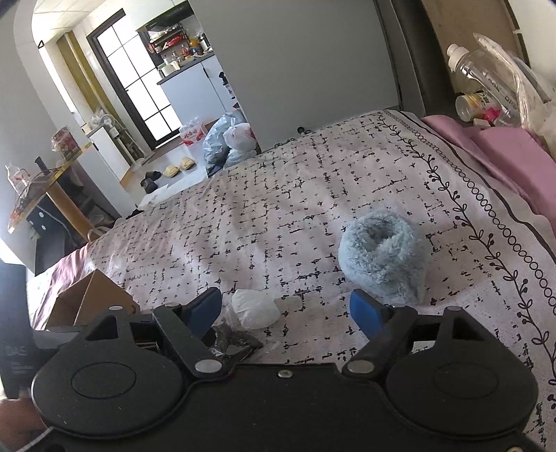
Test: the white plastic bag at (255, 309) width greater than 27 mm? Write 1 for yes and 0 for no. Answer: 1
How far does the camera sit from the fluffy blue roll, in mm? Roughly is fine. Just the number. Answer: 216
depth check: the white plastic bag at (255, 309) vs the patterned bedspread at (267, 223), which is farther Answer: patterned bedspread
